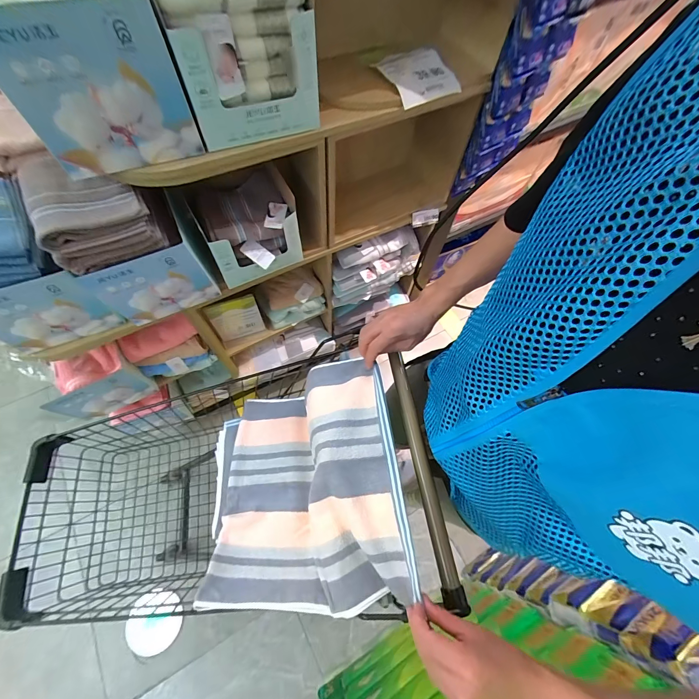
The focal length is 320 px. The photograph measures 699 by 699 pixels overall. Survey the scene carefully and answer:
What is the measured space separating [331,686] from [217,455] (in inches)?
31.87

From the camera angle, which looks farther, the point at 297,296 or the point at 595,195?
the point at 297,296

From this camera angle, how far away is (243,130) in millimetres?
528

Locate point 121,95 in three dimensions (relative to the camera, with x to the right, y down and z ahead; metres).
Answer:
(-0.312, -0.348, 0.438)

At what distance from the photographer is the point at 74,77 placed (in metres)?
0.396

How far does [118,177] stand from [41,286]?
248mm

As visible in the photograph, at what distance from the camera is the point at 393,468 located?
48.5cm

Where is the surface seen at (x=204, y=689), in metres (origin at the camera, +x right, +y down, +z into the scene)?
(-0.485, 1.135, 1.069)

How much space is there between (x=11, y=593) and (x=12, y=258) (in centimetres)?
57.4

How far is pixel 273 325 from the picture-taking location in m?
1.100

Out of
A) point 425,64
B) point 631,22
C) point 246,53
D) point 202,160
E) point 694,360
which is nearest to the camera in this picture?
point 694,360

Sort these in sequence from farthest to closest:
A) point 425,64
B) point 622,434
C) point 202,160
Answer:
point 425,64, point 202,160, point 622,434

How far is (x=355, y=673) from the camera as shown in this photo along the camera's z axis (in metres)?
0.943

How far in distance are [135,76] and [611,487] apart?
678 mm

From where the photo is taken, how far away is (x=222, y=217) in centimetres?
66.0

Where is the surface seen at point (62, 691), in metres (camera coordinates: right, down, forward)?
(-0.949, 1.133, 1.060)

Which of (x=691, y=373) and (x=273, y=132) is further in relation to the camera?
(x=273, y=132)

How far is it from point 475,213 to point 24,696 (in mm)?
2297

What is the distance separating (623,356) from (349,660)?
1.425 m

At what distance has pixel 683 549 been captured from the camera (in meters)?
0.206

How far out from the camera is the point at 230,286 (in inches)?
30.83

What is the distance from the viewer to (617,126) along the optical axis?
22.6 centimetres

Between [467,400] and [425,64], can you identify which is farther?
[425,64]
